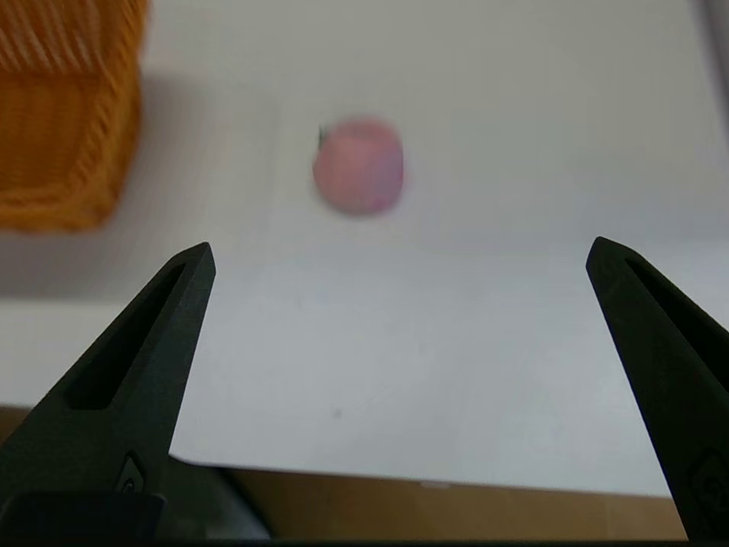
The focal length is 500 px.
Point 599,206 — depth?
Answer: 19 in
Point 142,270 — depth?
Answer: 14 in
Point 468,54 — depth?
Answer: 21 in
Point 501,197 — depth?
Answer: 18 in
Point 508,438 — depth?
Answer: 14 in
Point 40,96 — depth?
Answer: 16 in
